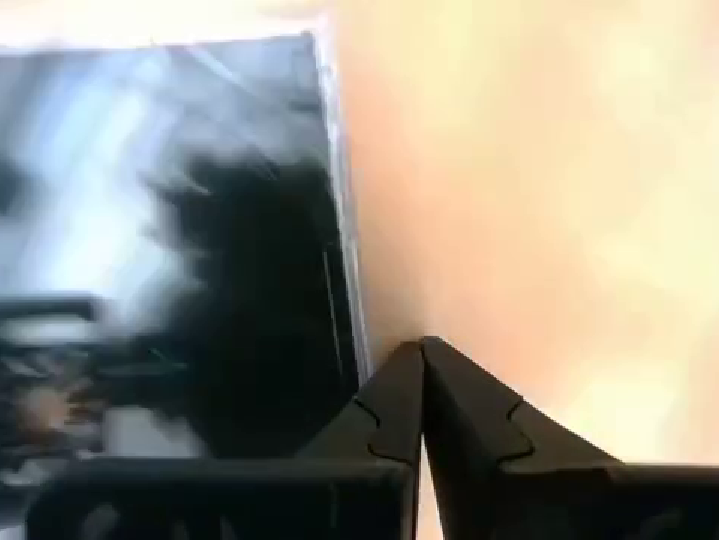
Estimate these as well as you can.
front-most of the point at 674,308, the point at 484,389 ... the point at 484,389
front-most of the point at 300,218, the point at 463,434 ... the point at 463,434
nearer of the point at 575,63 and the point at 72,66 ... the point at 72,66
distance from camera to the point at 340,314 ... 11 centimeters
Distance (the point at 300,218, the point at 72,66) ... 5 centimeters
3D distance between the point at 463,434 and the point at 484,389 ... 1 centimeter
